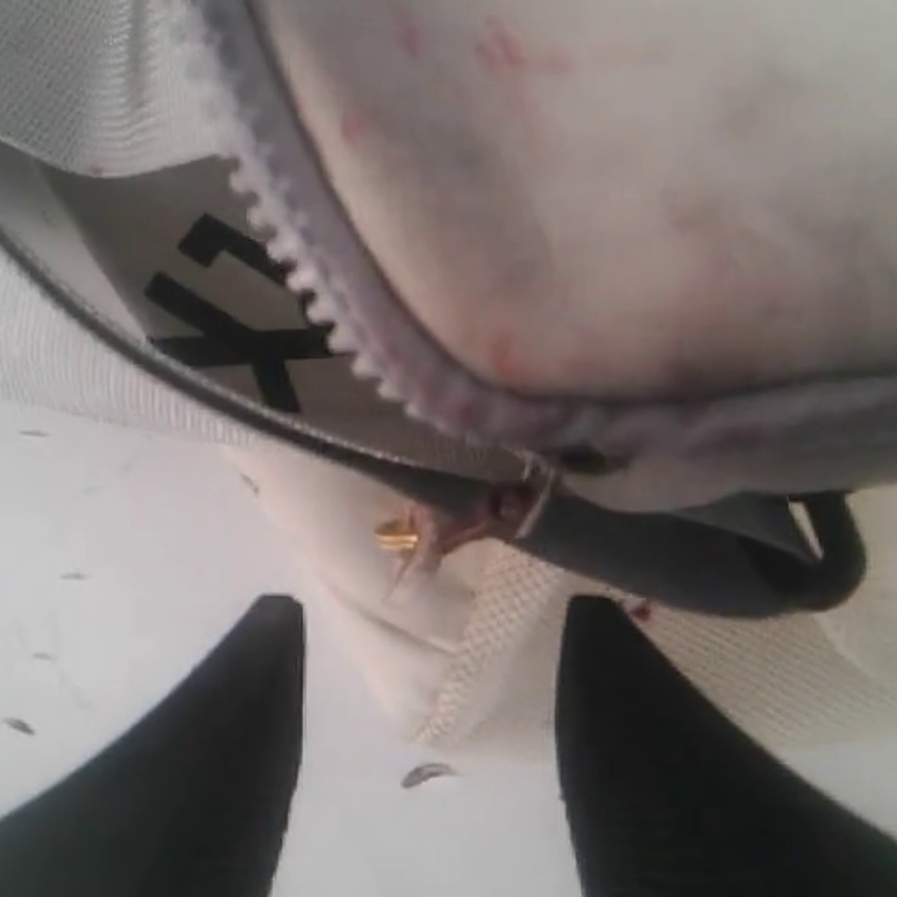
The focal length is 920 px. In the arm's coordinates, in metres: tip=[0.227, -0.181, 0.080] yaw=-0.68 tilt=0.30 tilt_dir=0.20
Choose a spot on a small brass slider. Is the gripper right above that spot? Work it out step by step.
Small brass slider: at (404, 537)
Going straight down, the gripper lands at: (383, 548)
Error right in the picture ≈ 0.003 m
Error up in the picture ≈ 0.003 m
Picture right, in the arm's axes = (cos(yaw), sin(yaw)) = (cos(-0.68), sin(-0.68)) = (0.778, -0.629)
Picture up, in the arm's axes = (-sin(yaw), cos(yaw)) = (0.629, 0.778)
Move = error right × picture right + error up × picture up = 0.003 × (0.778, -0.629) + 0.003 × (0.629, 0.778) = (0.004, 0.000) m
New position = tip + move = (0.227, -0.181) + (0.004, 0.000) = (0.231, -0.181) m
Length of the move = √(0.004² + 0.000²) = 0.004 m
Lined up (within 0.02 m)? 0.004 < 0.02, so yes
